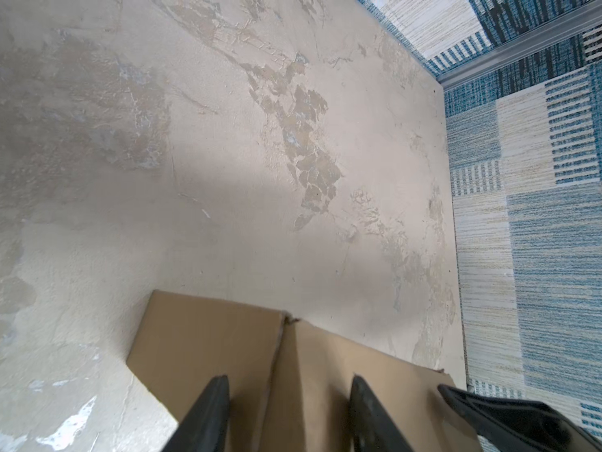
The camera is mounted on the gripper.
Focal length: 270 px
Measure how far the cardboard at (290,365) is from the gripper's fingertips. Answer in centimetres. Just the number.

1.6

